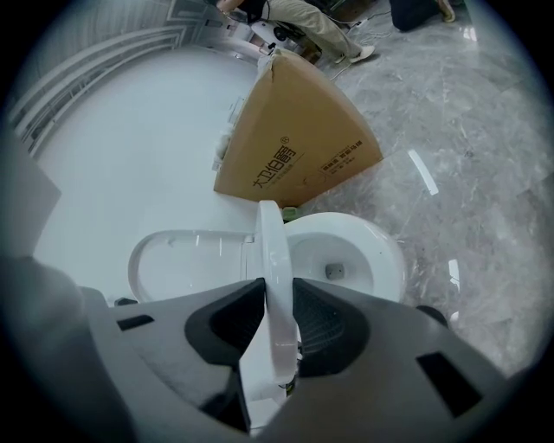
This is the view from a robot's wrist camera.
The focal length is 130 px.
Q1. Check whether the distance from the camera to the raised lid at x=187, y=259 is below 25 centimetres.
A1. No.

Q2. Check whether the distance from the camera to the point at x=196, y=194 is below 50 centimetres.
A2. No.

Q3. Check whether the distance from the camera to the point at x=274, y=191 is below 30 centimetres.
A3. No.

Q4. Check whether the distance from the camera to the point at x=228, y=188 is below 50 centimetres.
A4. No.

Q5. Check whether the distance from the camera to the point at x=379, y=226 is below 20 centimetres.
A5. No.

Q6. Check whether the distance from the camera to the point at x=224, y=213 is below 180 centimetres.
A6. Yes.

